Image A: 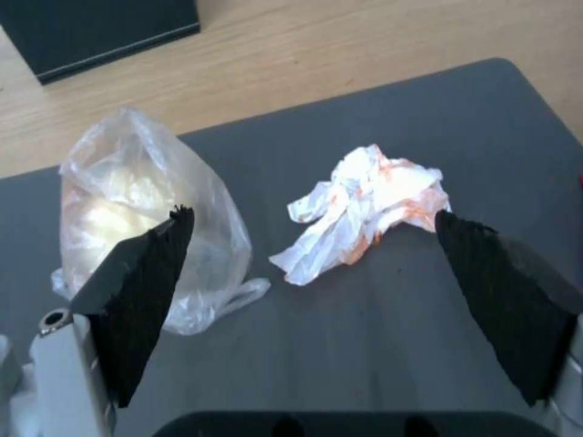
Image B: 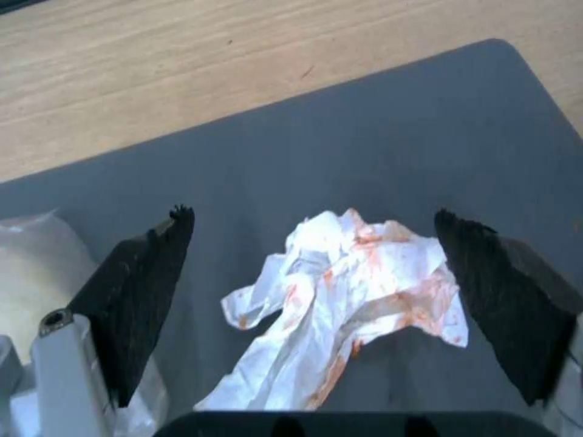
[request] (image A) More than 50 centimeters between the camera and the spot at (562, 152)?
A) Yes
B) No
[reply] B) No
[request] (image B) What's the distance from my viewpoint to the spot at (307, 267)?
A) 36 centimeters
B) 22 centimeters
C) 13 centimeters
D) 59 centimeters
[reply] C) 13 centimeters
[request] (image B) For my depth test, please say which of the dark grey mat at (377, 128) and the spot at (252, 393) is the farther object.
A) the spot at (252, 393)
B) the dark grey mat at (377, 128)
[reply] B) the dark grey mat at (377, 128)
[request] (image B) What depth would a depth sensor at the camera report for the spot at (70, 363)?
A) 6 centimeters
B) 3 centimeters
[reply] A) 6 centimeters
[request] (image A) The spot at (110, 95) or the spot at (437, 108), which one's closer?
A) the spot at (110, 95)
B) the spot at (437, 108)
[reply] B) the spot at (437, 108)
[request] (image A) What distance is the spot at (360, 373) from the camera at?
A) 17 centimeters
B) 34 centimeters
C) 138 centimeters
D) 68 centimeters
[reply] A) 17 centimeters
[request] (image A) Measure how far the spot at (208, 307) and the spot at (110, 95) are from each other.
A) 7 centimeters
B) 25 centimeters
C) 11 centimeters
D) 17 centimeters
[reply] B) 25 centimeters
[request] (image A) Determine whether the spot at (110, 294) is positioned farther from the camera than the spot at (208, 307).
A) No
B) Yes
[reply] A) No
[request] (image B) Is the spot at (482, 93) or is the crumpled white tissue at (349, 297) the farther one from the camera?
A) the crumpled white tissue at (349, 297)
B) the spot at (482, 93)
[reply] B) the spot at (482, 93)
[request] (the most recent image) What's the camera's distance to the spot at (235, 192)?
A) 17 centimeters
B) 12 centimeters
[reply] A) 17 centimeters
